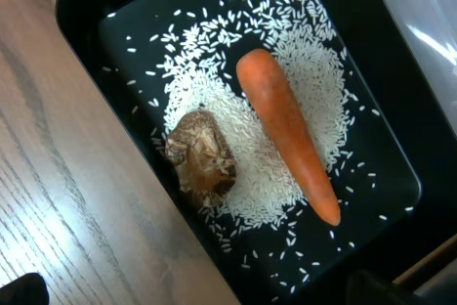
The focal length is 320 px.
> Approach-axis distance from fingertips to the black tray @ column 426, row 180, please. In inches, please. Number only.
6
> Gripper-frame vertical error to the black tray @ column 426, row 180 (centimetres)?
4 down
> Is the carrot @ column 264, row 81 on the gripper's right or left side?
right
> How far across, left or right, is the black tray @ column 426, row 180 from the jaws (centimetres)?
18 right
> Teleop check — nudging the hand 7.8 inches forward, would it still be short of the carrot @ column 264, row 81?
no
